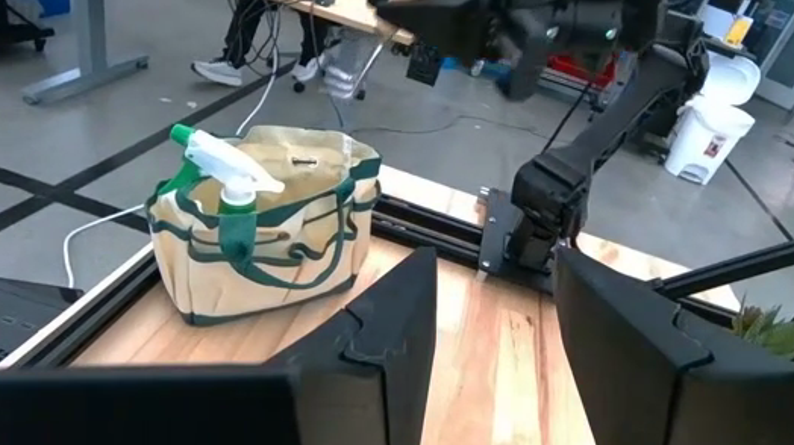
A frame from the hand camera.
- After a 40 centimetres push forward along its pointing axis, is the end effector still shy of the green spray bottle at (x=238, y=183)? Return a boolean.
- false
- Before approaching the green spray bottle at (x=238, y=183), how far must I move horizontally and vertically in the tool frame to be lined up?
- 7.3 inches to the left; 3.0 inches down
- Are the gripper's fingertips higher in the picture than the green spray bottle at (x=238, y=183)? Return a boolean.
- false
